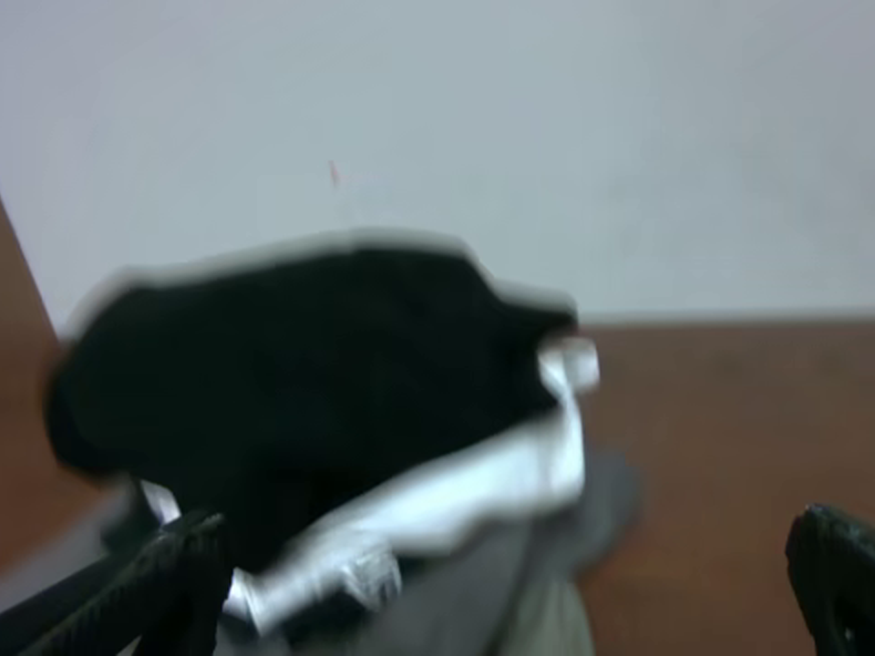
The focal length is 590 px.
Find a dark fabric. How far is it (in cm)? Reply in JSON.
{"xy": [272, 383], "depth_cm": 21.0}
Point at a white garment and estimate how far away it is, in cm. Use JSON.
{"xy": [514, 476], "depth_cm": 24.7}
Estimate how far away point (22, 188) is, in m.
0.59
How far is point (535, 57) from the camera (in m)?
0.53
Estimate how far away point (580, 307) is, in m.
0.63
